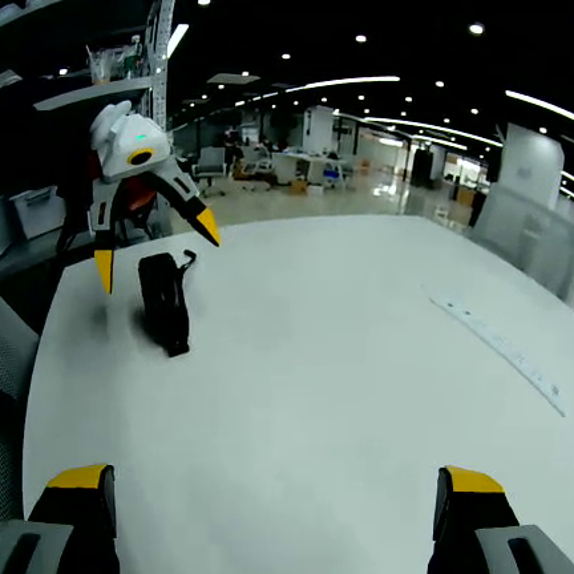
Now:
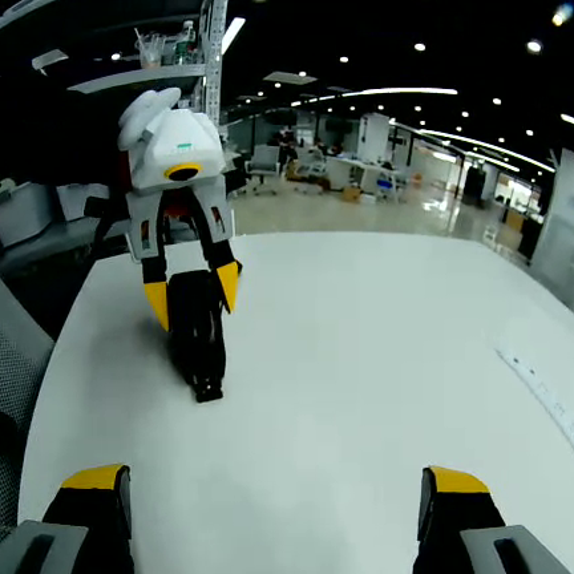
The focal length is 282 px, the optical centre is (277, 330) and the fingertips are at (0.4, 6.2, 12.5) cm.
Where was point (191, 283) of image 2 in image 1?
[157, 262]
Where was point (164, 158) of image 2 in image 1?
[129, 147]
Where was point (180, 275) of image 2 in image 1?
[146, 258]
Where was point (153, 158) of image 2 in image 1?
[120, 149]
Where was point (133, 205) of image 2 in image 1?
[96, 191]
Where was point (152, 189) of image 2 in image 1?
[117, 176]
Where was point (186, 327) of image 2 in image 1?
[155, 294]
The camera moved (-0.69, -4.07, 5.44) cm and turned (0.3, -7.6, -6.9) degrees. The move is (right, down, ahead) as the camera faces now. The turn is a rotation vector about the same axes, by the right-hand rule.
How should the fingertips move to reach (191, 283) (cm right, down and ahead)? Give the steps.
Same point in image 1: (157, 262)
Lens distortion: too large to triangulate
Depth ~ 22.9 cm
Right of the camera ~ -7.2 cm
Down from the camera ~ -4.0 cm
From the fingertips = (right, down, depth) - fingertips = (-7.2, -4.0, 22.9) - (0.4, 6.2, 12.5) = (-7.6, -10.2, 10.4) cm
Would the fingertips close on that exact spot? no
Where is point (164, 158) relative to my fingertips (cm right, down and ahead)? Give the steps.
Same point in image 1: (129, 147)
Lens distortion: too large to triangulate
Depth ~ 16.2 cm
Right of the camera ~ -8.1 cm
Down from the camera ~ -12.3 cm
From the fingertips = (right, down, depth) - fingertips = (-8.1, -12.3, 16.2) - (0.4, 6.2, 12.5) = (-8.5, -18.5, 3.7) cm
Would the fingertips close on that exact spot? no
